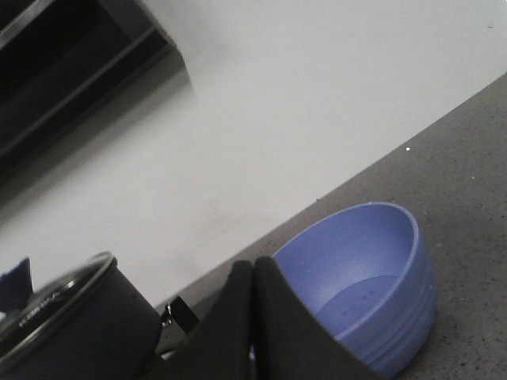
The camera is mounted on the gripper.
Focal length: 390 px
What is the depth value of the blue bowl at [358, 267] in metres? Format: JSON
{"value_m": 0.351}
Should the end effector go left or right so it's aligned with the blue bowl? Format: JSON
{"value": "right"}
